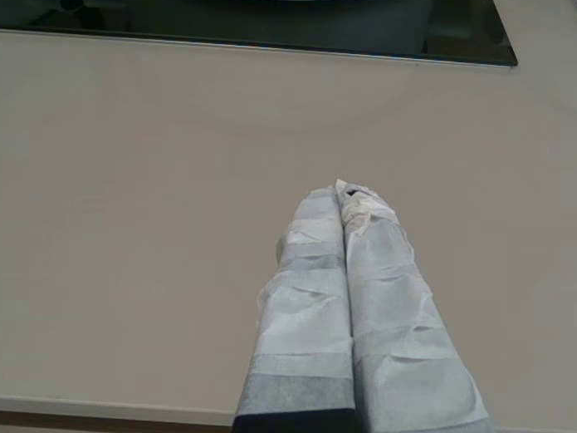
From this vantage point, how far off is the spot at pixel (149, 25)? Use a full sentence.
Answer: The spot at pixel (149, 25) sits 37.4 cm from the camera.
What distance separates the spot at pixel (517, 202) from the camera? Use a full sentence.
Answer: The camera's distance to the spot at pixel (517, 202) comes out to 28.5 cm.
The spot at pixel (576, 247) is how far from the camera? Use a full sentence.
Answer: Relative to the camera, the spot at pixel (576, 247) sits at a depth of 26.8 cm.
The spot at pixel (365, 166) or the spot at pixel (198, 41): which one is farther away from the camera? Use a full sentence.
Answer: Between the spot at pixel (365, 166) and the spot at pixel (198, 41), the greater distance from the camera belongs to the spot at pixel (198, 41).
